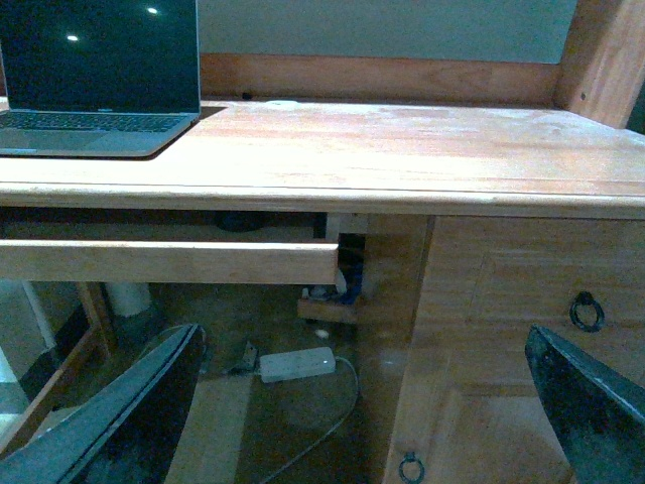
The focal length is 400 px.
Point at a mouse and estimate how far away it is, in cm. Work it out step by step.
Position in the image: (243, 221)
Opposite edges: (215, 222), (263, 222)
Size in the image = 263 - 215 = 48 px
Real size ≈ 4.8 cm
Depth = focal length × real size / size in the image = 400 × 4.8 / 48 = 40.0 cm
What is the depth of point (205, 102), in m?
0.757
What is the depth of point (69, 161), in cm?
44.4
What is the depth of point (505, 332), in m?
0.488
